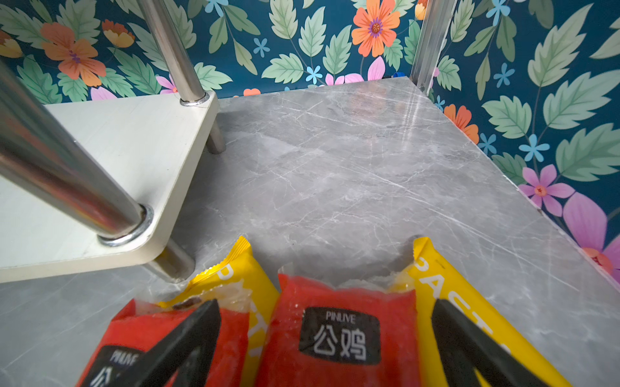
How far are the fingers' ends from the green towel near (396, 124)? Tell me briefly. I'd need a view that shows the green towel, and this one doesn't.
